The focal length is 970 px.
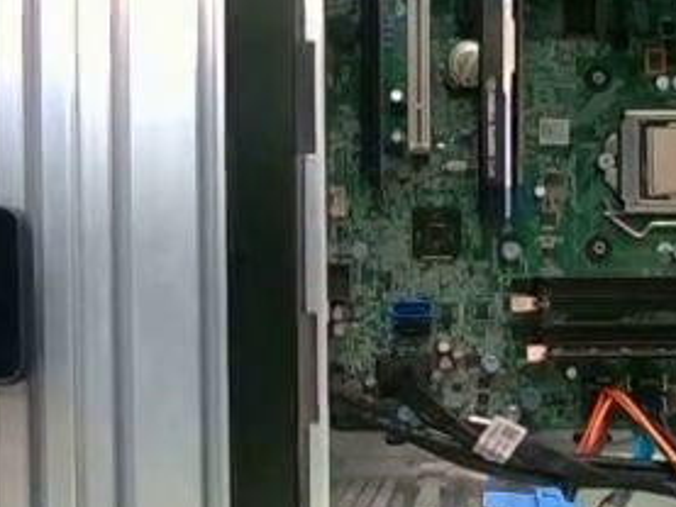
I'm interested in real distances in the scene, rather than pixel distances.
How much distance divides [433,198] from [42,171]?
178mm

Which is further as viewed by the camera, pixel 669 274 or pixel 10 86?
pixel 10 86

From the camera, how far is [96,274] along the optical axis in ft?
1.50

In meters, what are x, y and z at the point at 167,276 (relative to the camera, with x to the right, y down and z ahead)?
(-0.075, 0.011, 0.453)

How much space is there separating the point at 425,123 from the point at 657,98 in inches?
4.04

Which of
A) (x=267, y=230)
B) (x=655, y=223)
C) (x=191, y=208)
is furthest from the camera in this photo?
(x=191, y=208)

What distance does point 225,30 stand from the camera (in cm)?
27.9

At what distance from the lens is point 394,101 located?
424 mm

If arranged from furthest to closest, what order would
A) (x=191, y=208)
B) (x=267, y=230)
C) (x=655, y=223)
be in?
(x=191, y=208) > (x=655, y=223) > (x=267, y=230)

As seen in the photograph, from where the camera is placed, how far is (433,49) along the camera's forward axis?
1.390 ft

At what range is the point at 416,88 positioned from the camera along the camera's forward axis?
41.6 cm

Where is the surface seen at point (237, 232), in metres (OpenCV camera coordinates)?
(-0.027, -0.005, 0.275)

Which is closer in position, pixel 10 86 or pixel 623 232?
pixel 623 232

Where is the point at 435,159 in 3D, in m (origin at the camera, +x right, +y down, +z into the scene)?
(0.043, -0.040, 0.423)

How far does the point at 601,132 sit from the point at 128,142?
0.695ft

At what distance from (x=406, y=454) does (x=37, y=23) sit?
0.26 metres

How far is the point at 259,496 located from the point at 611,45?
259 mm

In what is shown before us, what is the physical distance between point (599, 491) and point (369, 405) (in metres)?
0.10

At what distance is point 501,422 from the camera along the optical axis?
1.115ft

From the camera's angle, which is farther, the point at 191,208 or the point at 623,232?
the point at 191,208

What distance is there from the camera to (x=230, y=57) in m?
0.28

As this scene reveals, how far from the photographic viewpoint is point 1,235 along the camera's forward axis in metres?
0.45

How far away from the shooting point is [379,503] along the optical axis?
35.5 cm
